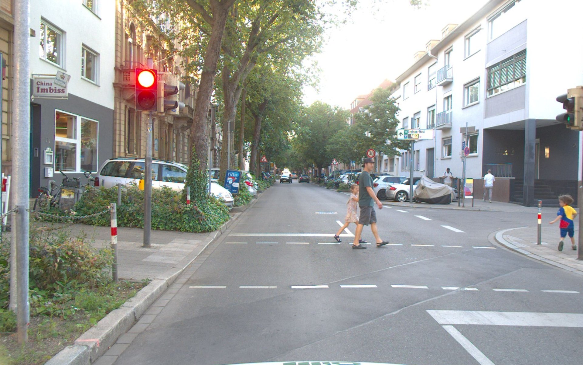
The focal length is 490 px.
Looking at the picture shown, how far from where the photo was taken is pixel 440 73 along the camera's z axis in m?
35.9

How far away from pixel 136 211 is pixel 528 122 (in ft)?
64.6

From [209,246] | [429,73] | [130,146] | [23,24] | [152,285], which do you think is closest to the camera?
[23,24]

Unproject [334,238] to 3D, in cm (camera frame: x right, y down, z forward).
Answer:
(87, 130, 1129)

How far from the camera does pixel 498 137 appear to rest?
2904cm

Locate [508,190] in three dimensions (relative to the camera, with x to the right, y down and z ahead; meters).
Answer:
(11.11, 0.55, 25.71)

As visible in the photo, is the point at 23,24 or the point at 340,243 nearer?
the point at 23,24

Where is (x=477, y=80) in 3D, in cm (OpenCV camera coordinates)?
(1120, -582, 3038)

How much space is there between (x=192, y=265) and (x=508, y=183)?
2180 centimetres

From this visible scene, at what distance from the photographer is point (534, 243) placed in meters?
11.1

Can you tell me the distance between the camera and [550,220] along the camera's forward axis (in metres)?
10.2

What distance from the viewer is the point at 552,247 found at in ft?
34.4

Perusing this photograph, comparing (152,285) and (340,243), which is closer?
(152,285)

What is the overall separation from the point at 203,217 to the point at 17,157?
7609 millimetres

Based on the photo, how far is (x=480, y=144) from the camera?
29.5 meters

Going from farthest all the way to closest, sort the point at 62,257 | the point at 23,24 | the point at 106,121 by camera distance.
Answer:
the point at 106,121, the point at 62,257, the point at 23,24

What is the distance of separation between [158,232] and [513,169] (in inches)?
948

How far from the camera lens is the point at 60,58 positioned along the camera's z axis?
59.2 feet

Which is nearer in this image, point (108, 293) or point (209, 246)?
point (108, 293)

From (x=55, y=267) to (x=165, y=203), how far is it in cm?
825

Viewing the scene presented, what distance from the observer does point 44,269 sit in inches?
216

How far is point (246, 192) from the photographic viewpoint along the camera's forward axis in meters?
20.4

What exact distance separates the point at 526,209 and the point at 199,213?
16.2 m
